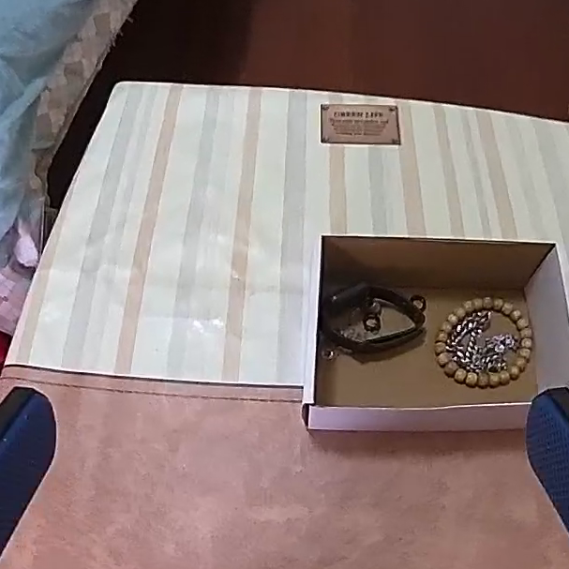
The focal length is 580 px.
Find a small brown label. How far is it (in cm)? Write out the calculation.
Pixel: (342, 123)
Edge pixels: (321, 124), (398, 124)
Size in the image = 398 - 321 = 77 px
True size ≈ 7.4 cm
Depth = focal length × true size / size in the image = 580 × 7.4 / 77 = 55.7 cm
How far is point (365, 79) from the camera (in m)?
1.214
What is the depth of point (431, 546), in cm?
33.8
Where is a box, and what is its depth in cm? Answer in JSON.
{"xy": [400, 389], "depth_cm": 40.0}
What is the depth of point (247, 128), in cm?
54.1
